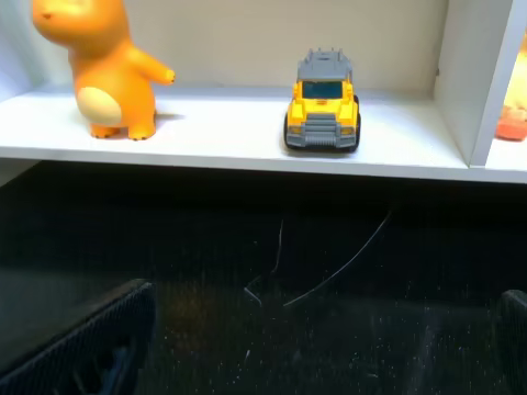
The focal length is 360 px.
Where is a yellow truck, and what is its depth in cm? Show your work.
Location: (322, 119)
Opposite edges: (293, 98), (358, 102)
Span in pixels = √((358 − 293)² + (102 − 98)²) = 65 px
Physical span ≈ 5.2 cm
Depth = focal length × physical span / span in pixels = 360 × 5.2 / 65 = 28.8 cm
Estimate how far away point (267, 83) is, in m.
0.46
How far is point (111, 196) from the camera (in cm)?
42.1
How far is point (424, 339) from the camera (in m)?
0.26
